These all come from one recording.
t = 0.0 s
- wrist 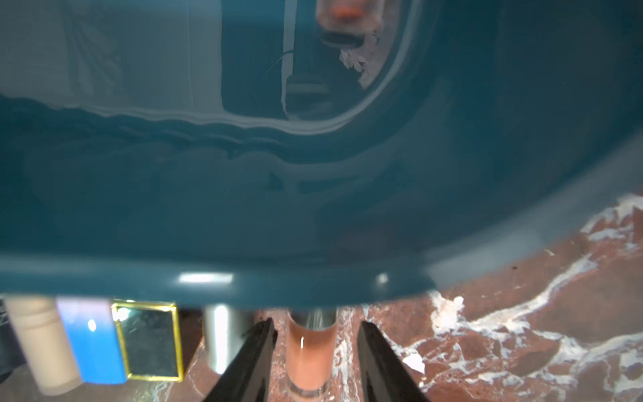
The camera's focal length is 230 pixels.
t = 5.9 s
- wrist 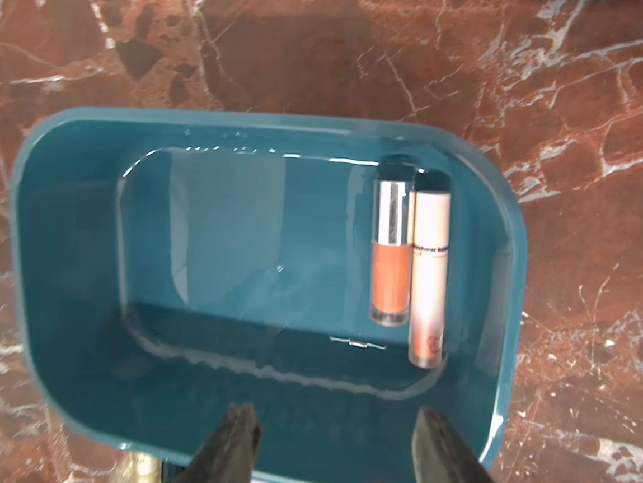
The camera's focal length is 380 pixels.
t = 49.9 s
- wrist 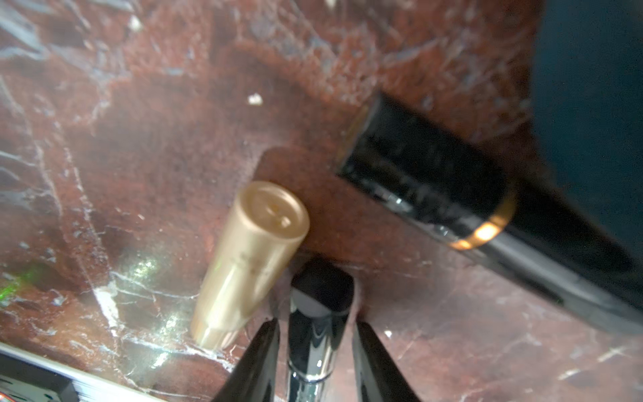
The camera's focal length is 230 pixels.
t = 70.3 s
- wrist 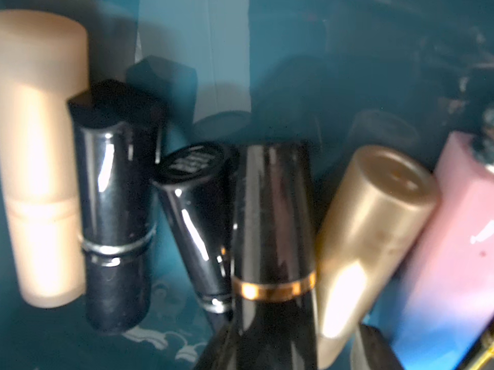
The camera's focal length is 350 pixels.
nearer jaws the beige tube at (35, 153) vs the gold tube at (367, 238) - the gold tube
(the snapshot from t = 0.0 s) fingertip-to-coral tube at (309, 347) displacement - left 0.3 centimetres, down 0.4 centimetres, back 0.5 centimetres
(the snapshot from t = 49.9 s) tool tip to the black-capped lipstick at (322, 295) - 3.4 centimetres
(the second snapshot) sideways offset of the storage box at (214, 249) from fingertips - left 7.9 centimetres
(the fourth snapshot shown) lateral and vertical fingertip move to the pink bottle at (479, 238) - right 3.6 centimetres, up 4.1 centimetres
